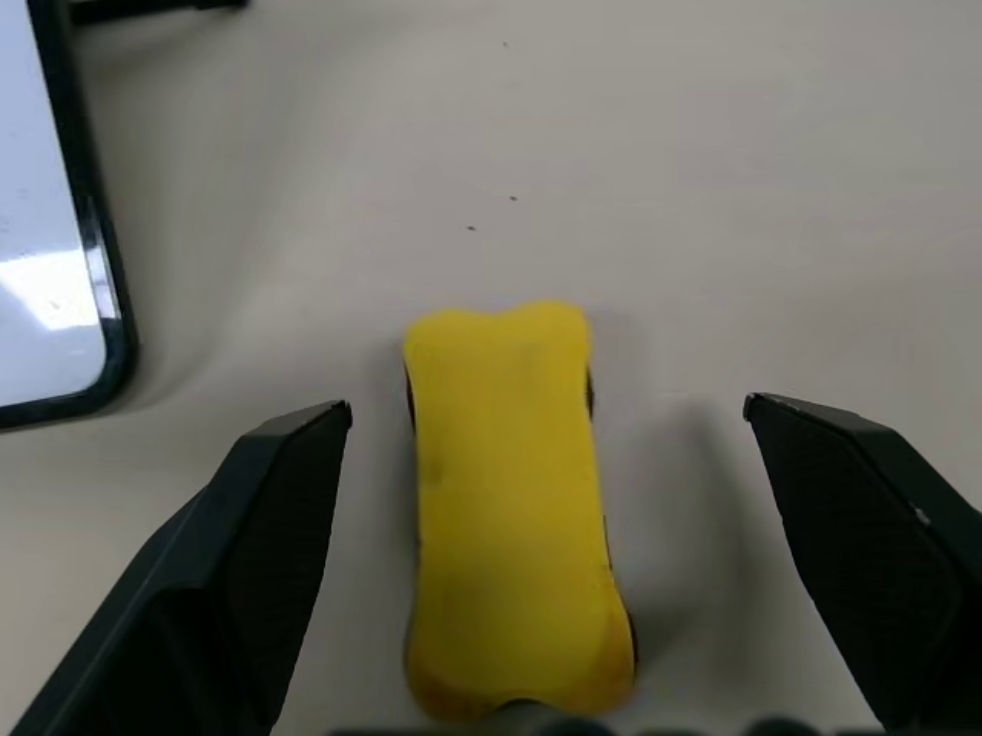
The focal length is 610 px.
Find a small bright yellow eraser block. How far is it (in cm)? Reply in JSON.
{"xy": [519, 617], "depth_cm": 8.9}
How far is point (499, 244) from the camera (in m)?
0.137
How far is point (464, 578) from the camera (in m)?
0.092
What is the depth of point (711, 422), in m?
0.116
